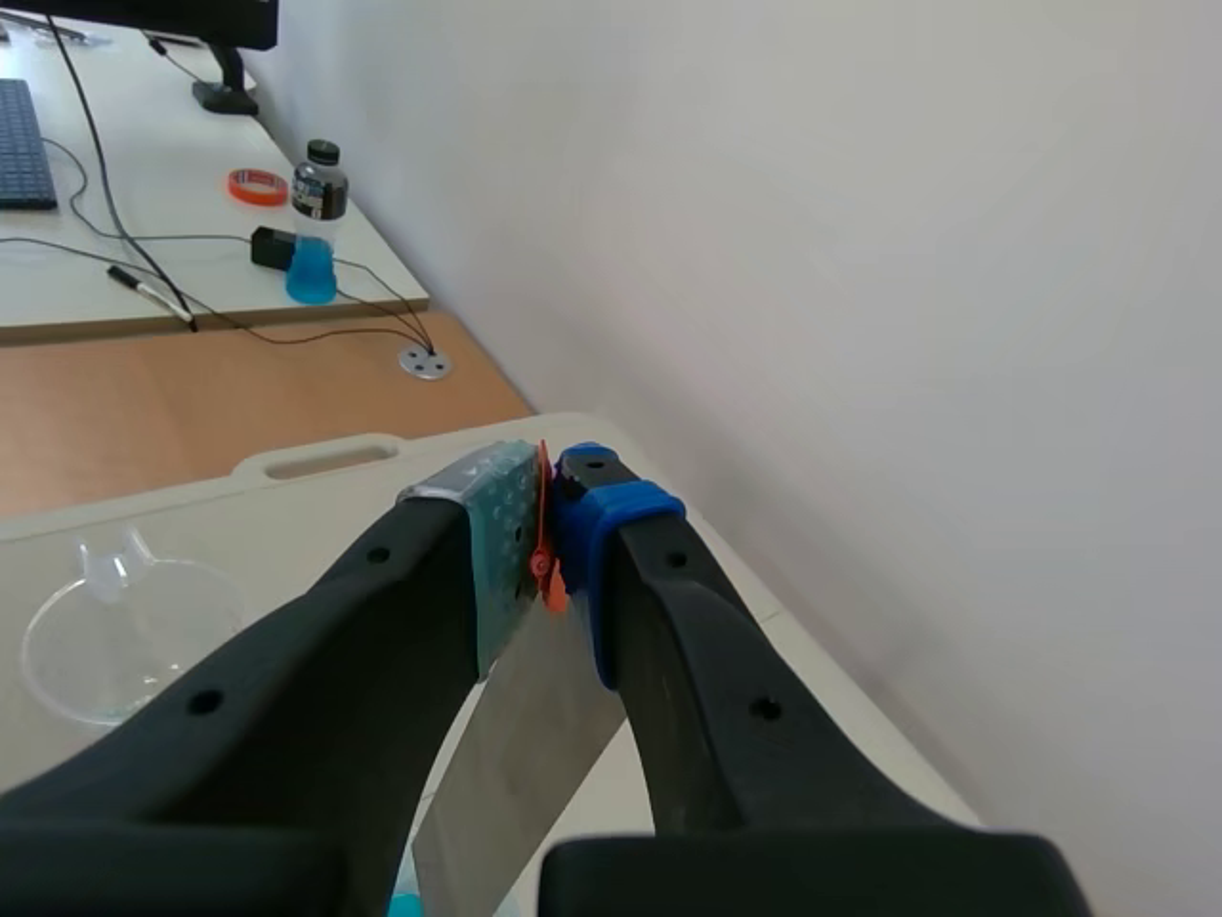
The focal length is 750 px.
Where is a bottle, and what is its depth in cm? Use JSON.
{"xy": [319, 182], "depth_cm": 94.1}
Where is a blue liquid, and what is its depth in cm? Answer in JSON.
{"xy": [312, 272], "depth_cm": 103.5}
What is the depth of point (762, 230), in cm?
71.1
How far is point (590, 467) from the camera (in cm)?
11.9
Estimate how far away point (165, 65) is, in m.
1.47
